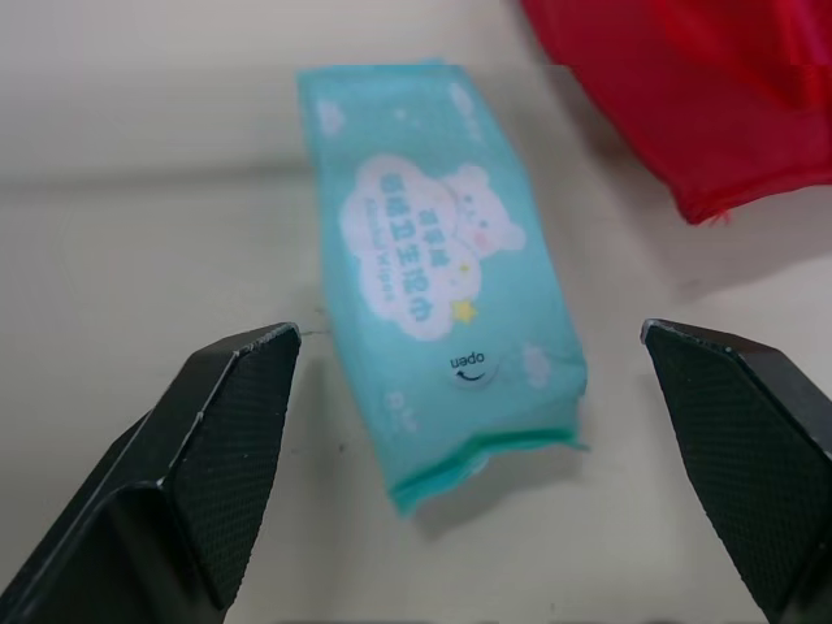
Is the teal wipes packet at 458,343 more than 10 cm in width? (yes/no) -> No.
